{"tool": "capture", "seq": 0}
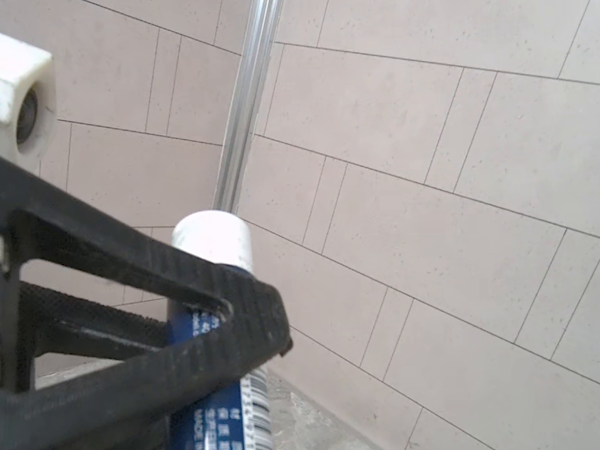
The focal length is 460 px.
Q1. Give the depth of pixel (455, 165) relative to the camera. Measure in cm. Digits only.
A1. 61.3

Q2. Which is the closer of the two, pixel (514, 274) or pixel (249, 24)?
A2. pixel (514, 274)

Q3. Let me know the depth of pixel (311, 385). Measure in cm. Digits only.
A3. 72.1

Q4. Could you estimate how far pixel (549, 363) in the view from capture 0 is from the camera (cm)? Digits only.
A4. 55.5

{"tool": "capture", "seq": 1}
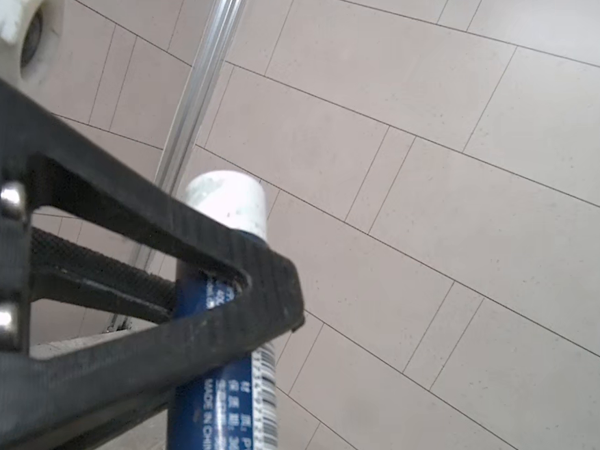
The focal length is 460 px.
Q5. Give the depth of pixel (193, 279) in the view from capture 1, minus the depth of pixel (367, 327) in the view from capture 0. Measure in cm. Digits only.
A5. -56.7

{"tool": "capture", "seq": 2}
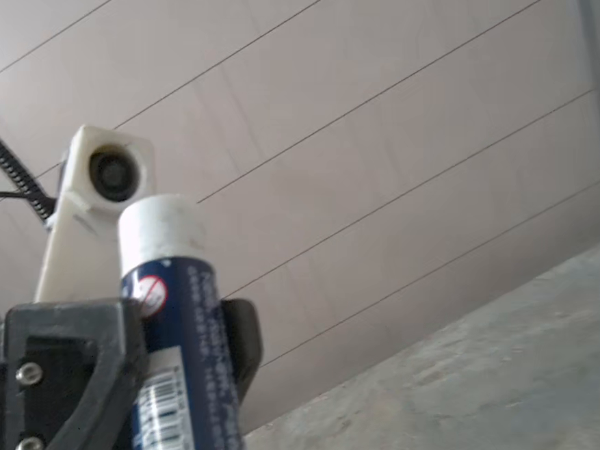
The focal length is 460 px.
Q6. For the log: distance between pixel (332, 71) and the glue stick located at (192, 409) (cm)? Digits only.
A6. 59.4

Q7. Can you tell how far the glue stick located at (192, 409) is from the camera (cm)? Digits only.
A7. 9.3

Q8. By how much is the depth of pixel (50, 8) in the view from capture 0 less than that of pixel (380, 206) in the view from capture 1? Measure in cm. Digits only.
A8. 14.2

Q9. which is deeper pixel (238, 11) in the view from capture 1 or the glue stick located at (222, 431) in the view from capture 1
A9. pixel (238, 11) in the view from capture 1

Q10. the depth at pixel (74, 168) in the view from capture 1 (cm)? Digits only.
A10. 8.4

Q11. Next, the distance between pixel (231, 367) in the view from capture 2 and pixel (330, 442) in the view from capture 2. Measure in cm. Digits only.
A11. 50.5

